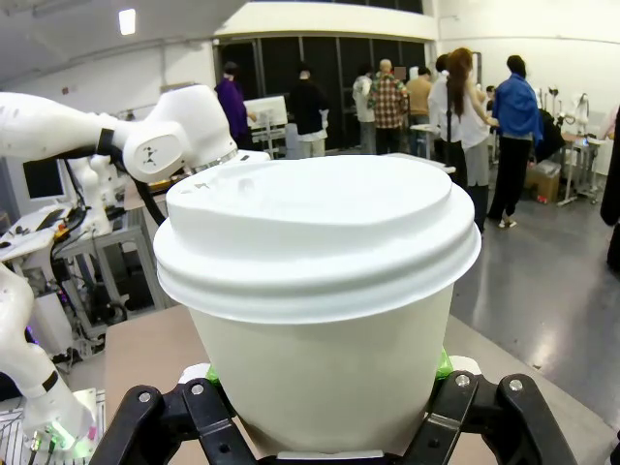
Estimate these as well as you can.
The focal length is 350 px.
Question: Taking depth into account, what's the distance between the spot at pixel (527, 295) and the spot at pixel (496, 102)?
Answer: 190 cm

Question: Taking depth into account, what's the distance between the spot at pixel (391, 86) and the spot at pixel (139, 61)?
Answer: 428 cm

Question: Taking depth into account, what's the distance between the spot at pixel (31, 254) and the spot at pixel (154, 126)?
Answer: 215 cm

